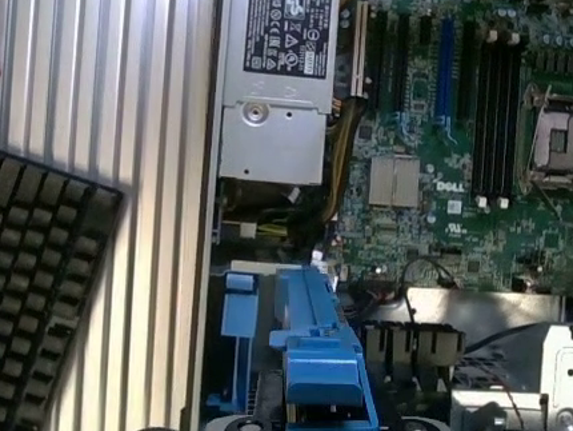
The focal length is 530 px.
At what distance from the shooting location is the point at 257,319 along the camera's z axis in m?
0.360

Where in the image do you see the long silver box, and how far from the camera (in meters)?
(277, 44), 0.311 meters

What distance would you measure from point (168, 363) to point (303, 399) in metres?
0.399

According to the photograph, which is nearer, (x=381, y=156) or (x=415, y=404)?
(x=415, y=404)

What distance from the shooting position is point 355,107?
387 mm

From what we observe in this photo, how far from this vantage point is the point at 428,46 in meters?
0.469

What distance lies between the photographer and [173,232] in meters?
0.476

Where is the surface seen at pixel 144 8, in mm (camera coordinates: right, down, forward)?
(-128, -187, 460)

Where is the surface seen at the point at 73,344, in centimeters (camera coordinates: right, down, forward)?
(-18.6, 11.3, 46.2)

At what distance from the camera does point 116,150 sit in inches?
18.35

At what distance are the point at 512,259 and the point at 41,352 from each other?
42.1 centimetres

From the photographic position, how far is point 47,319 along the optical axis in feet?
1.455

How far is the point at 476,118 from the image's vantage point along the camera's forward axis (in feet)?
1.560

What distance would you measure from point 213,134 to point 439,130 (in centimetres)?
24.7

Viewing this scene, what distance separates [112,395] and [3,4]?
1.191 feet

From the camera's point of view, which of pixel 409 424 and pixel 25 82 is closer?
pixel 409 424

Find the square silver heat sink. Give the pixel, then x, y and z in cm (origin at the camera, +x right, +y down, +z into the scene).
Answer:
(393, 182), at (9.5, -3.0, 46.5)

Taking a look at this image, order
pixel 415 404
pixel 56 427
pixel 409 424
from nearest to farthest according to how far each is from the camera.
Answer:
pixel 409 424
pixel 415 404
pixel 56 427

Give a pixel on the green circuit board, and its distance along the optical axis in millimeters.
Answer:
(480,124), 476 millimeters

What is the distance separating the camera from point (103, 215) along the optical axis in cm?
44.3
